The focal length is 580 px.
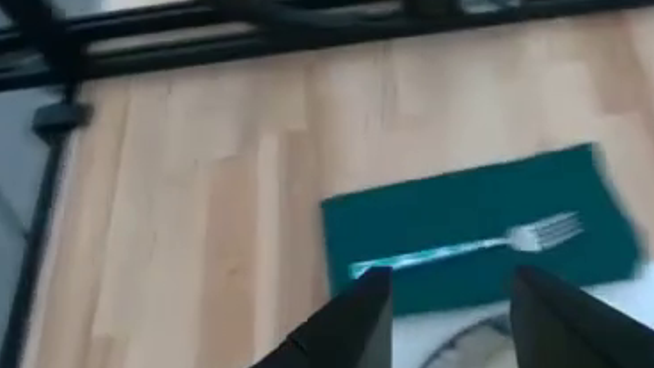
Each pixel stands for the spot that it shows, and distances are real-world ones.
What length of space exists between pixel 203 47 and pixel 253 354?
1.027ft

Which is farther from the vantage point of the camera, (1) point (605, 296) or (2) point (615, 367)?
(1) point (605, 296)

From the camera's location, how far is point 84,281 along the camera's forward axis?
50.2 cm

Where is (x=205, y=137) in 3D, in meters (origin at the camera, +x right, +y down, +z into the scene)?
(-0.112, -0.043, 0.556)

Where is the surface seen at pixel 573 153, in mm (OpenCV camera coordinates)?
(210, -26, 469)

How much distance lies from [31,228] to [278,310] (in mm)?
242

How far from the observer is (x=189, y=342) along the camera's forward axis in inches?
18.04

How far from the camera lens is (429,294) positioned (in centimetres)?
42.9

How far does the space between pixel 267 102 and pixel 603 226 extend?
1.066ft

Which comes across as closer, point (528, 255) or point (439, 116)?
point (528, 255)

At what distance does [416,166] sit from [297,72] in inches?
6.40

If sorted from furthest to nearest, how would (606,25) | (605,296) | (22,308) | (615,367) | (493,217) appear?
(606,25) → (22,308) → (493,217) → (605,296) → (615,367)

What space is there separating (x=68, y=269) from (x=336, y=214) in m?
0.232

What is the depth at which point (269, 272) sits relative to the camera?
475 mm

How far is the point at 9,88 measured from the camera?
627 mm

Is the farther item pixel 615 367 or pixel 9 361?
pixel 9 361

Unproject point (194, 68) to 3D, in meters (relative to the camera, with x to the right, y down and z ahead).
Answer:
(-0.132, -0.117, 0.604)

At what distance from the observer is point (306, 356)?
6.8cm

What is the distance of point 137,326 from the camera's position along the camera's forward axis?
0.473 meters

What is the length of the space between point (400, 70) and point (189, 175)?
0.726 feet

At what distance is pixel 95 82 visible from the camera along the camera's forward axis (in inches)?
24.34

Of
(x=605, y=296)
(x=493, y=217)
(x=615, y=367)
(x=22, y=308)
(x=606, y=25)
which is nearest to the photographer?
(x=615, y=367)

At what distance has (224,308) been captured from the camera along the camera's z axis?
467 mm
